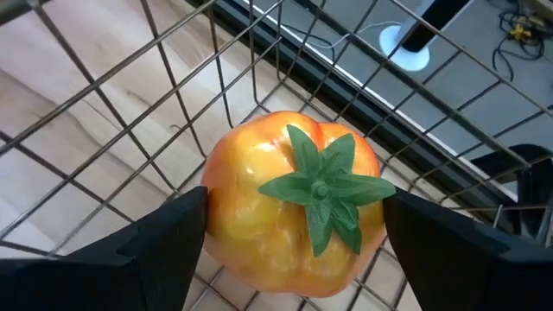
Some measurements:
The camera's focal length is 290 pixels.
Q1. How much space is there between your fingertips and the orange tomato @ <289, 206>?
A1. Approximately 1.3 cm.

